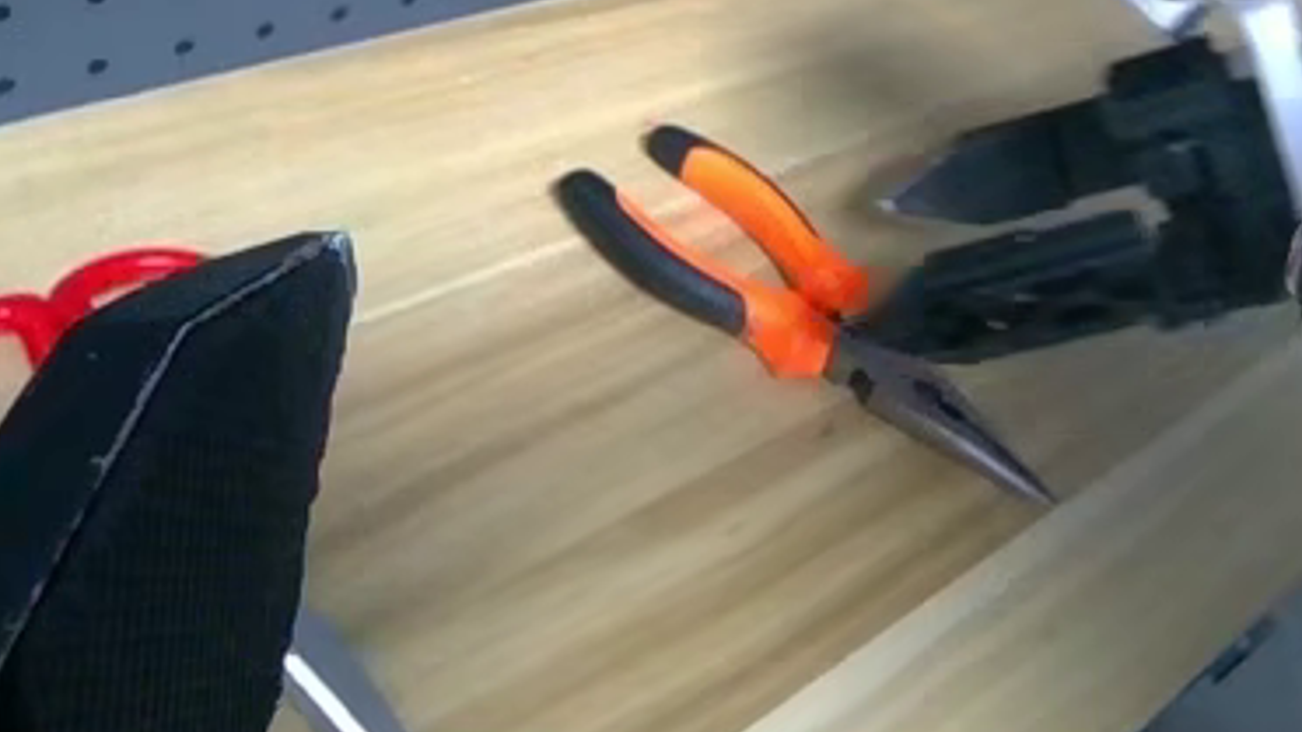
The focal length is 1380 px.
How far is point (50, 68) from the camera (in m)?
0.372
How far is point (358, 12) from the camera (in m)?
0.431
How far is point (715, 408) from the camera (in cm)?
38.6
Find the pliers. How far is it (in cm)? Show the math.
Pixel: (806, 330)
Edges: (782, 377), (852, 264)
Apparent span = sqrt((852 - 782)^2 + (377 - 264)^2) = 133 px
Physical span ≈ 4.0 cm
Depth = focal length * physical span / apparent span = 1380 * 4.0 / 133 = 41.5 cm
